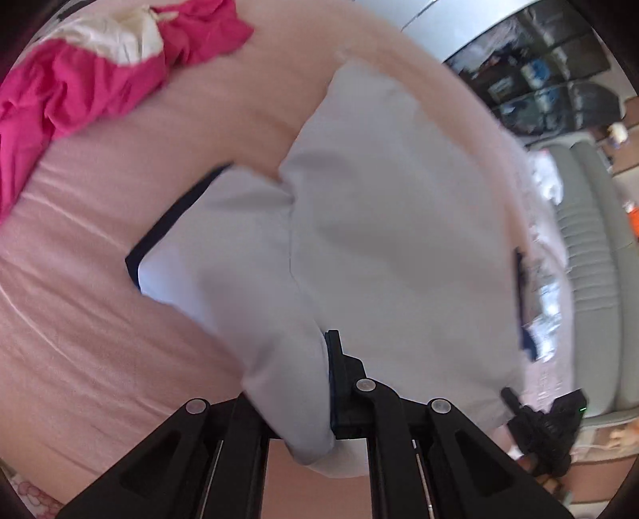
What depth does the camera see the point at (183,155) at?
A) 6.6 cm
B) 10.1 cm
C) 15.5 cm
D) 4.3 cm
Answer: C
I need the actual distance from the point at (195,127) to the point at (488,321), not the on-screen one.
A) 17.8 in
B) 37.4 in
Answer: A
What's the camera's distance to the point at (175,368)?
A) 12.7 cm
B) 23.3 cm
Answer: A
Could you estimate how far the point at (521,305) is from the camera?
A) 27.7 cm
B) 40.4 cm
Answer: B
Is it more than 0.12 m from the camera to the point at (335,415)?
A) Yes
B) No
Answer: B
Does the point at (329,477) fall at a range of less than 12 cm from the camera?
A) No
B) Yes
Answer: A
